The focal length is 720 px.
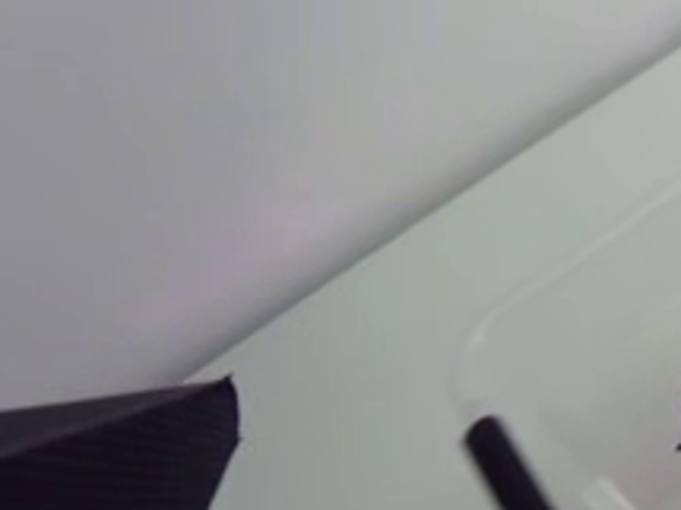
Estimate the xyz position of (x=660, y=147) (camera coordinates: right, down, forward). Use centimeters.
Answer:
(23.4, -7.9, 48.6)

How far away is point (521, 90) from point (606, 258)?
1.205 ft

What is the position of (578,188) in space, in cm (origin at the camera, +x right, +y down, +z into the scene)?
(17.4, -4.8, 50.5)

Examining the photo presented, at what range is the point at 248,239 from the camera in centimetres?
57.3

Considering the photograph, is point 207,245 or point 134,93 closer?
point 134,93

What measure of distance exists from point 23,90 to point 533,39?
1.283 ft

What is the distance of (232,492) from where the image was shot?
48.8 cm

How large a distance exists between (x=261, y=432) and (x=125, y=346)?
0.524 ft

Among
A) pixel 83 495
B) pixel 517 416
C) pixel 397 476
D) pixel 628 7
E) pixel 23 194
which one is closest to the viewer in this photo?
pixel 83 495

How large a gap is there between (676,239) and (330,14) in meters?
0.338

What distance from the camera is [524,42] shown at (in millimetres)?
539

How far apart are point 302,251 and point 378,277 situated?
0.234 feet

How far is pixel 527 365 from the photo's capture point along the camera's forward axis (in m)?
0.233

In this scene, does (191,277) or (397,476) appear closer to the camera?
(397,476)

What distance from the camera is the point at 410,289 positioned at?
531 millimetres

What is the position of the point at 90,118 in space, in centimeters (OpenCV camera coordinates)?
(-18.3, -9.4, 49.0)

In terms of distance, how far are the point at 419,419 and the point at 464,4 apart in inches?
11.92

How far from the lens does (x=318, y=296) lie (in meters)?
0.588

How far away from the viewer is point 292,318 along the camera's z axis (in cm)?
58.5

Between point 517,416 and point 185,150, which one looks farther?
point 185,150

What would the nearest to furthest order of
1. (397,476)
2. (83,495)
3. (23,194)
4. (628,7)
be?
(83,495), (397,476), (23,194), (628,7)

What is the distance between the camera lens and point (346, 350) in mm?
527

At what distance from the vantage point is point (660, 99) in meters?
0.521
